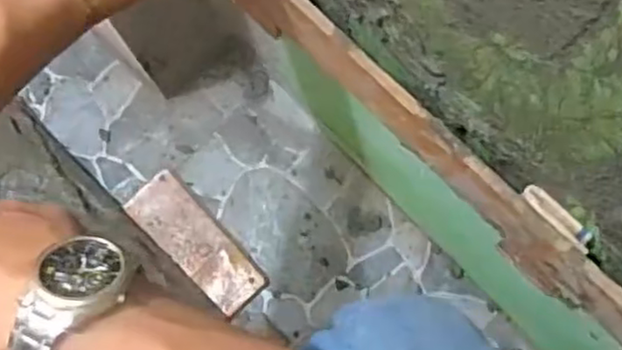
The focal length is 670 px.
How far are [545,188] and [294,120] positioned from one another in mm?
432

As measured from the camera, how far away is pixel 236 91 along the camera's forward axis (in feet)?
2.735

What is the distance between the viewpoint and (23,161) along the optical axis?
0.794 m

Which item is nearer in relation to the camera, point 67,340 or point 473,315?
point 67,340

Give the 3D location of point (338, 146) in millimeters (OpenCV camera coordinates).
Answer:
(32, -33, 790)

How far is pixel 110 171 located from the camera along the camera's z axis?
82.8 cm

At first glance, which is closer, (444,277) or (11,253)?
(11,253)

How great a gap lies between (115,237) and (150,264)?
51 mm

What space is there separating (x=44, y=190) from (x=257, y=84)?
0.919 ft

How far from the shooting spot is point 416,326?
1.136ft

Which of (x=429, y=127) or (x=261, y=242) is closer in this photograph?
(x=429, y=127)

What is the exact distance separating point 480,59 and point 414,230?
41.0 centimetres

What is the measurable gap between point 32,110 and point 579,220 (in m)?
0.661

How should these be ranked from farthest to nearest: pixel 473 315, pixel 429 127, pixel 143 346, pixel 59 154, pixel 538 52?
pixel 59 154 → pixel 473 315 → pixel 429 127 → pixel 538 52 → pixel 143 346

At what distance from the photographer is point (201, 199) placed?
812 mm

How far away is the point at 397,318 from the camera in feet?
1.162

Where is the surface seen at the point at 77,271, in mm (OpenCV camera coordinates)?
(-97, 40, 281)

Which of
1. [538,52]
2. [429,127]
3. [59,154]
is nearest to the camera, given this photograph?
[538,52]

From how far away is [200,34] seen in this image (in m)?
0.762

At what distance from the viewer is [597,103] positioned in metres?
0.327

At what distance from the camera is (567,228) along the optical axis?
43.1 cm

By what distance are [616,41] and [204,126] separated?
60.4cm

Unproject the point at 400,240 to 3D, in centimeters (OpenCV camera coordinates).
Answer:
(10.3, 7.5, 77.6)
